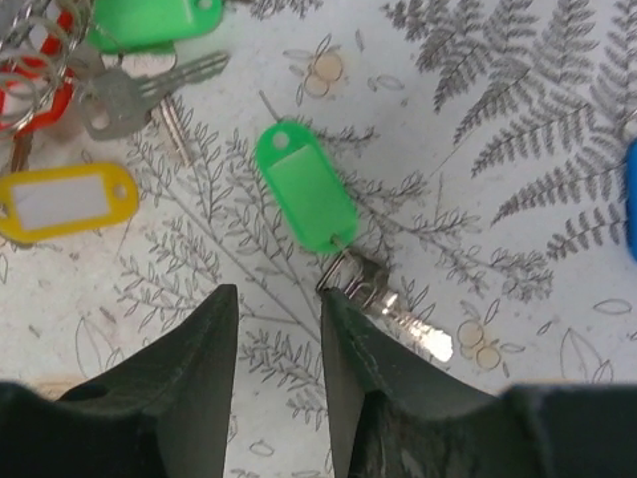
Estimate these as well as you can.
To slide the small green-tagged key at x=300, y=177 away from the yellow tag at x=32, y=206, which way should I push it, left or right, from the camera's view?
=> right
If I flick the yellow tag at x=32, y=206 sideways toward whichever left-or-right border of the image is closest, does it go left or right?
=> left
